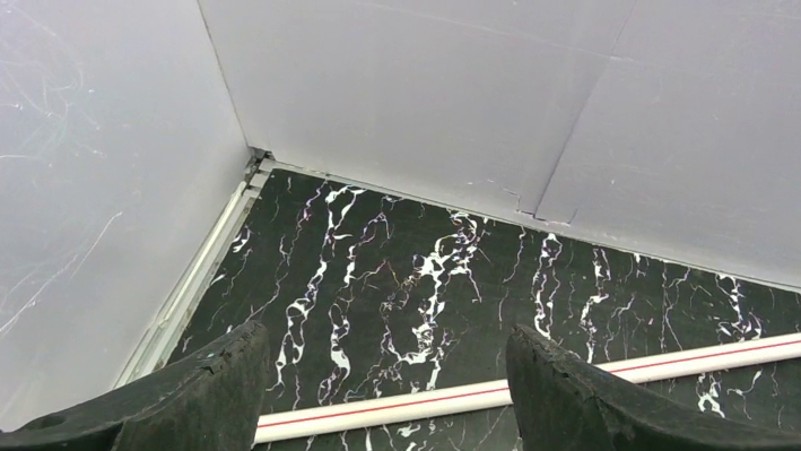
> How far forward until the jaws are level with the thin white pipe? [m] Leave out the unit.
0.108
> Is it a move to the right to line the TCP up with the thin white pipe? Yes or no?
no
